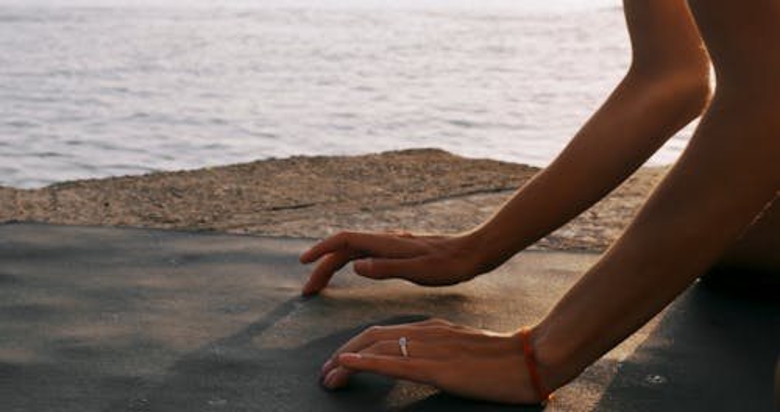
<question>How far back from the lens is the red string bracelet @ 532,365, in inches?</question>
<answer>I'd estimate 51.2 inches.</answer>
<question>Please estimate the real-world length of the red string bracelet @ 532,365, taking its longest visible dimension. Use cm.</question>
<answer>I make the red string bracelet @ 532,365 about 6.0 centimetres.</answer>
